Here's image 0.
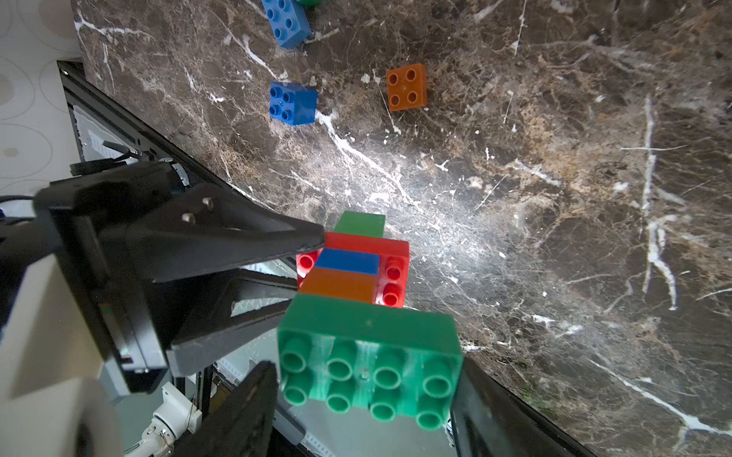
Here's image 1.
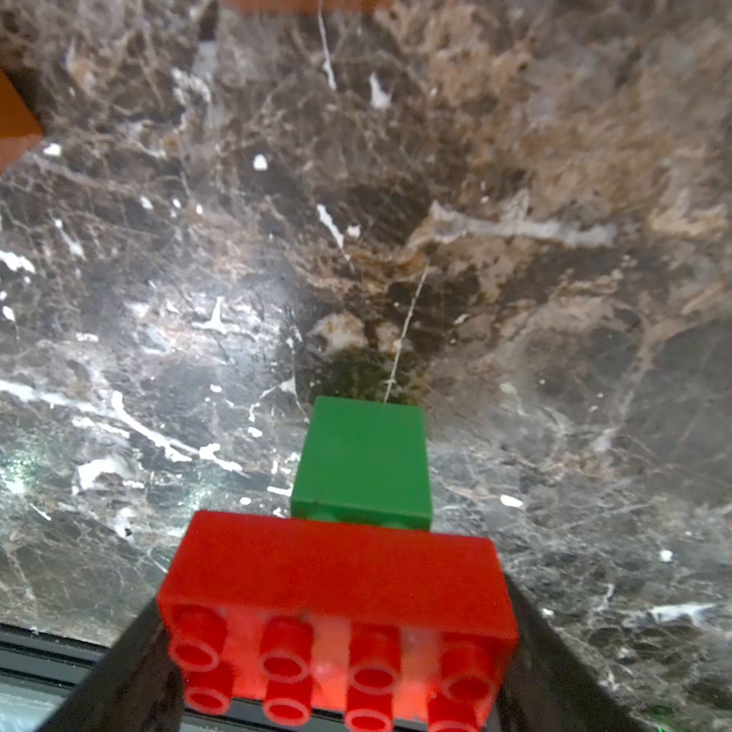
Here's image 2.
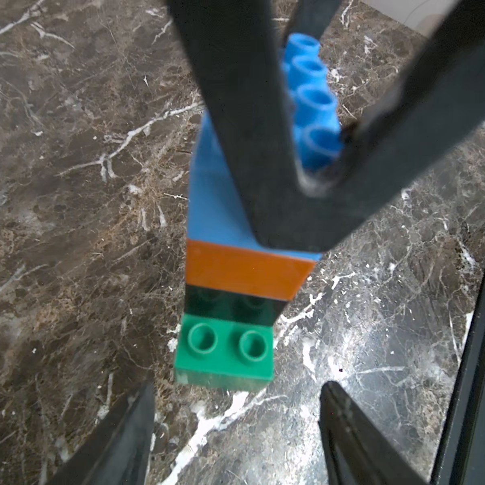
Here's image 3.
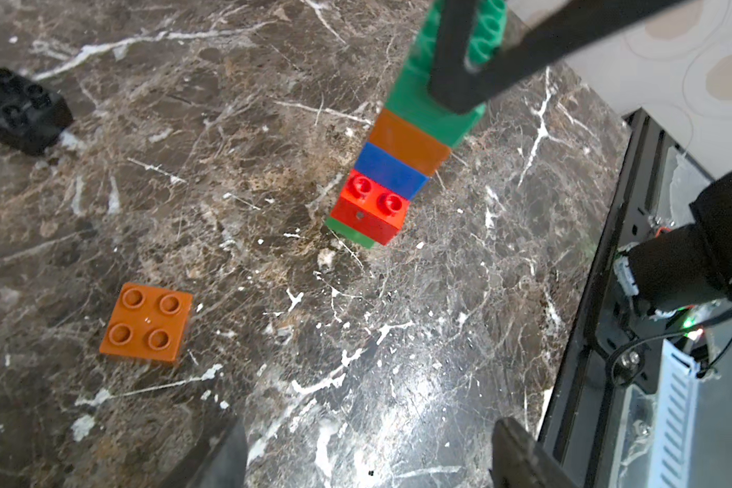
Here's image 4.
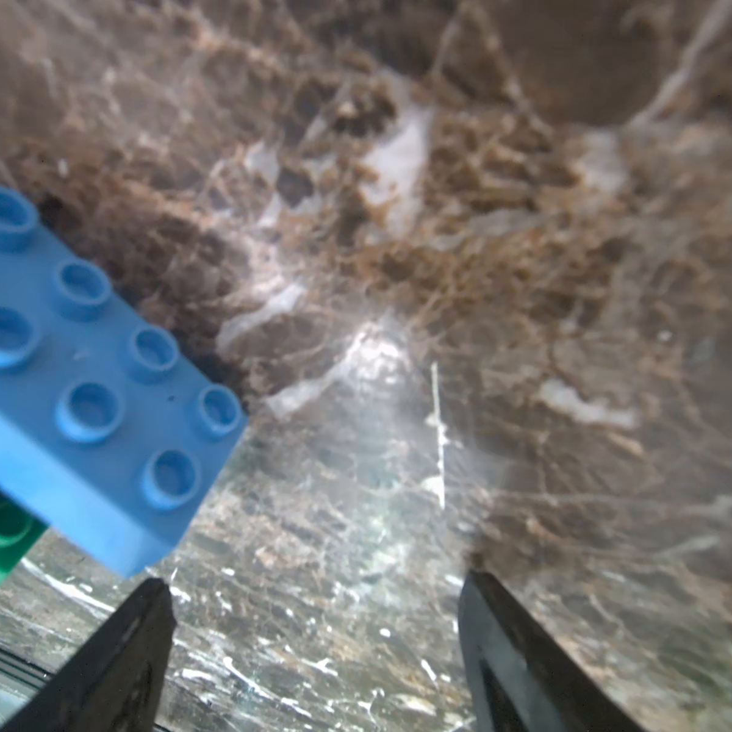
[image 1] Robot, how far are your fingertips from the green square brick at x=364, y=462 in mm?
29 mm
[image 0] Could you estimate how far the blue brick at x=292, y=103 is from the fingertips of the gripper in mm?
247 mm
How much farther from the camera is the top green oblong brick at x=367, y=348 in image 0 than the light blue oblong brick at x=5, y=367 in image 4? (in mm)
24 mm
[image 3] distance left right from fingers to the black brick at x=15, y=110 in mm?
185 mm to the left
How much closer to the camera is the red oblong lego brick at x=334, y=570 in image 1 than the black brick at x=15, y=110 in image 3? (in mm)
107 mm
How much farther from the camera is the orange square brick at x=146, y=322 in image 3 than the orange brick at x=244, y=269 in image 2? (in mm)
100 mm
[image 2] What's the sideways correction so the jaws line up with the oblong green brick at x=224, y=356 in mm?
3 mm to the left
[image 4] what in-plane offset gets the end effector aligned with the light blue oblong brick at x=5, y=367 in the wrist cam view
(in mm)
47 mm to the left / 60 mm up
